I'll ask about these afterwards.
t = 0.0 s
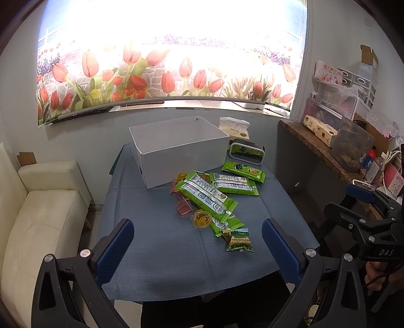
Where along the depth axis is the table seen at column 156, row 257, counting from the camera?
29 centimetres
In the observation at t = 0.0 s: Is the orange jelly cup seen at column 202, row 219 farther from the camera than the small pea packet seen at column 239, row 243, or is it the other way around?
the orange jelly cup
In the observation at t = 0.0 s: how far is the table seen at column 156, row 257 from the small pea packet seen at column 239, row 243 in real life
18 centimetres
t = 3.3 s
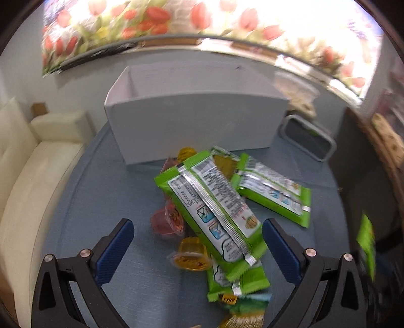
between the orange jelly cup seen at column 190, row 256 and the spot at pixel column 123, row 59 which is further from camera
the spot at pixel column 123, row 59
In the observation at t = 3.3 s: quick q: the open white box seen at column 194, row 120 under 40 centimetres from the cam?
yes
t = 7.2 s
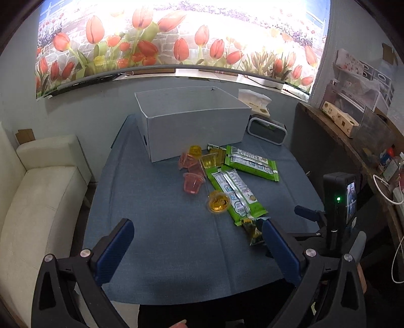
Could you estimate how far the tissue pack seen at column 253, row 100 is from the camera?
50 centimetres
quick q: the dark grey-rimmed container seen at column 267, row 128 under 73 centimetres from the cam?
yes
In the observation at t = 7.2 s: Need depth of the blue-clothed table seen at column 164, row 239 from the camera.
24 centimetres
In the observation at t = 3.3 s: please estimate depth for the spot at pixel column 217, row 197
17 centimetres
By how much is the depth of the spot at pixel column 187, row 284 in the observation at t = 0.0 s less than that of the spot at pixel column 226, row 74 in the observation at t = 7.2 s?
48 centimetres
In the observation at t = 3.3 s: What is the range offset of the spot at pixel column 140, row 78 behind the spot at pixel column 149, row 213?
9 centimetres
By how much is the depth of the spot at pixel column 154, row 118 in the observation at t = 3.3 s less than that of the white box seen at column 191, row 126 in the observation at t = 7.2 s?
15 centimetres
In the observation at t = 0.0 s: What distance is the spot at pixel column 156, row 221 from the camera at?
36 centimetres
